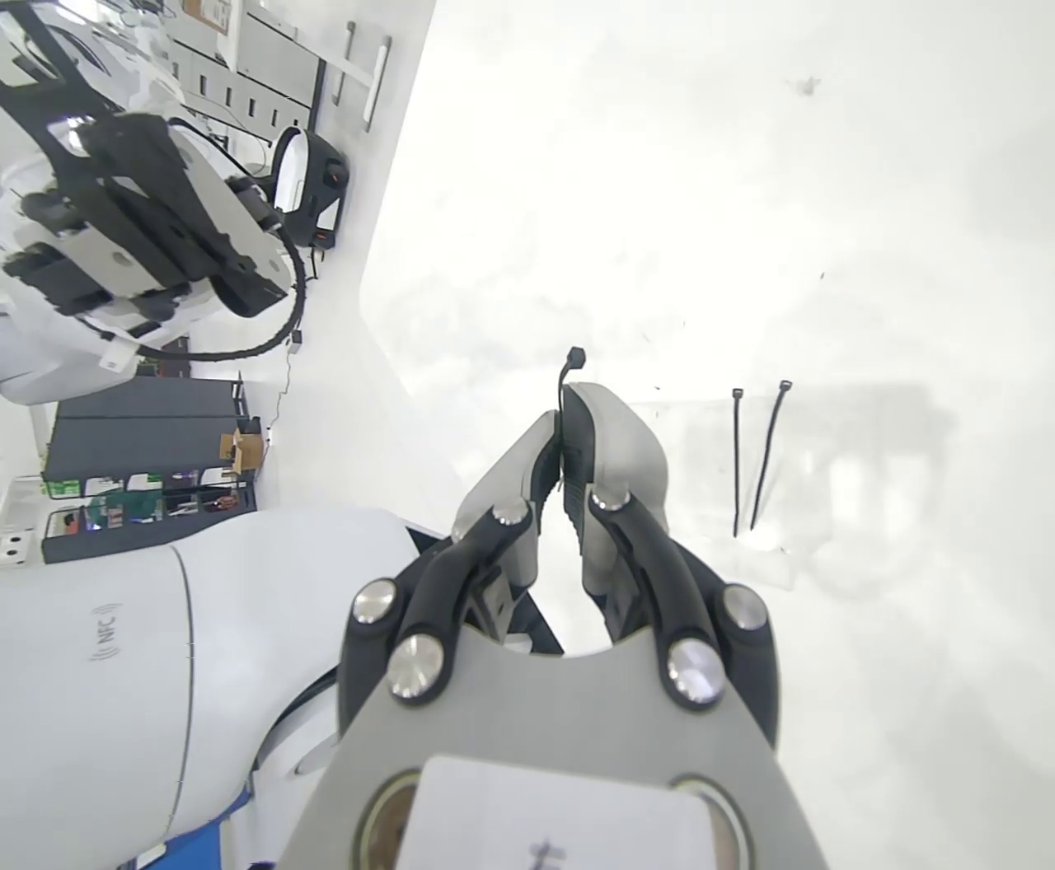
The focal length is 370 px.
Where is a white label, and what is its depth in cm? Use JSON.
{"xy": [546, 815], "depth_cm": 4.5}
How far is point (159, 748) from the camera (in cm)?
24.6
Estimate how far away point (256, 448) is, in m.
3.967
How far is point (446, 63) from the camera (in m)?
0.440
